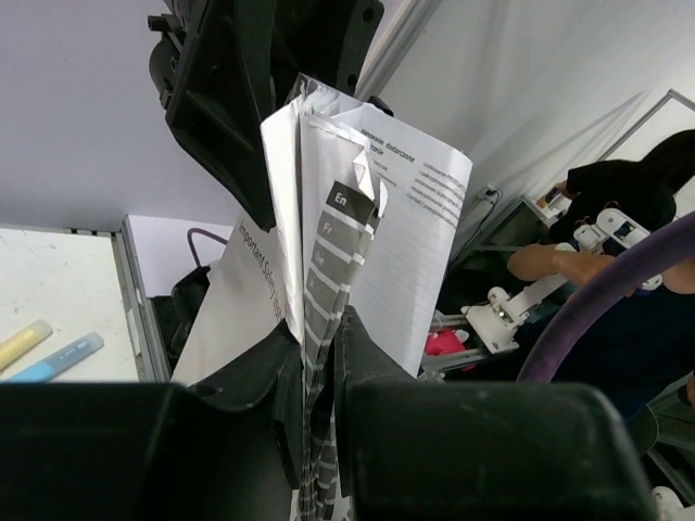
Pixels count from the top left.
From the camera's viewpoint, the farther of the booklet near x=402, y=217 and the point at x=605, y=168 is the point at x=605, y=168.
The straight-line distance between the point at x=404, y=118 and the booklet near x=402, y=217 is 85cm.
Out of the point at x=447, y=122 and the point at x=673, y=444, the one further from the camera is the point at x=673, y=444.
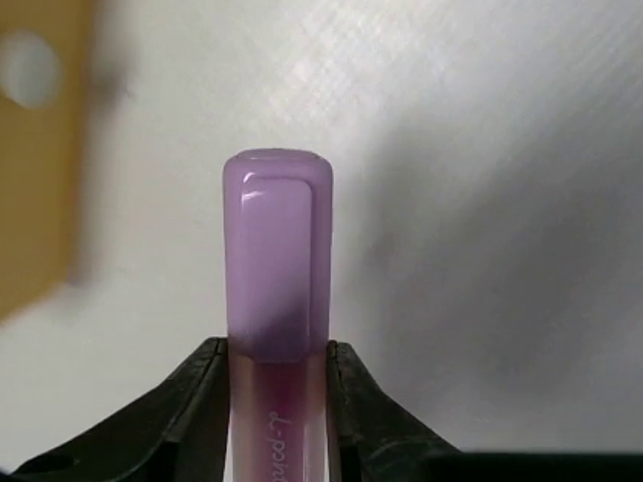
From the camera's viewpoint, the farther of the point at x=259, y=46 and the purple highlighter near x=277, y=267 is the point at x=259, y=46.
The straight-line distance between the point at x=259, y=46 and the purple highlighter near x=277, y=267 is 11cm.
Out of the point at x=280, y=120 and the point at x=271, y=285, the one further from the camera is the point at x=280, y=120.
